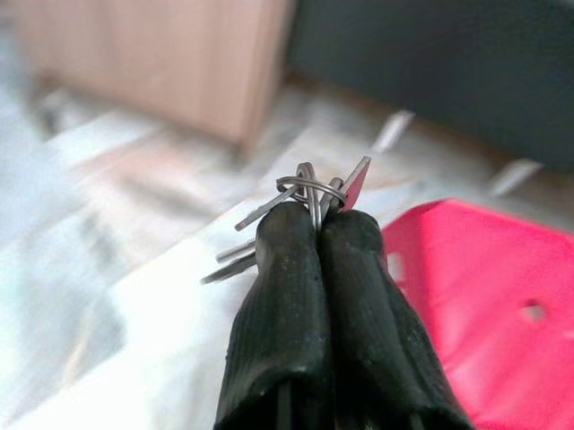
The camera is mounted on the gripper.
depth to point x=53, y=321 = 70.4 centimeters.
spatial distance point x=53, y=321 to point x=482, y=399 = 73.9 centimeters.
point x=304, y=209 / point x=97, y=260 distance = 81.7 centimeters.
point x=46, y=246 or point x=304, y=209 nearer camera = Point x=304, y=209.
point x=482, y=399 vs point x=97, y=260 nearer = Point x=482, y=399.
point x=291, y=150 to point x=18, y=397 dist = 84.1 centimeters.
